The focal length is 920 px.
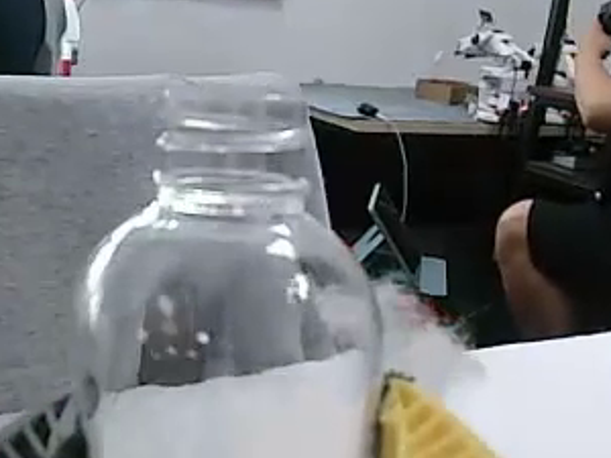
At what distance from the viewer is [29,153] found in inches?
20.57

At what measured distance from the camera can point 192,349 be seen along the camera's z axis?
11.4 cm

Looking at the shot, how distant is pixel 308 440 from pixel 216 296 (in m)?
0.02

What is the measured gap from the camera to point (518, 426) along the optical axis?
593 mm

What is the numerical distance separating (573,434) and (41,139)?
0.37 metres

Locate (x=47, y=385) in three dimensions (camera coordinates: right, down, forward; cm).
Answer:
(-16.3, 10.0, 56.9)

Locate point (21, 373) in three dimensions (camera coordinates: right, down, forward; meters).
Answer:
(-0.178, 0.091, 0.562)

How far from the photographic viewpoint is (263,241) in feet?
0.38

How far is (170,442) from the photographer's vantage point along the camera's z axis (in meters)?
0.12

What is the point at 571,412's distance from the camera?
0.62m

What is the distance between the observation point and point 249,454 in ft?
0.38

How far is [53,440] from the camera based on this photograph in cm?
11.3

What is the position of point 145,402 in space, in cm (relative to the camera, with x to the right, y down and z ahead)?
(-2.0, 2.2, 11.5)

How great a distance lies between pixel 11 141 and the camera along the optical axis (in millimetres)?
515
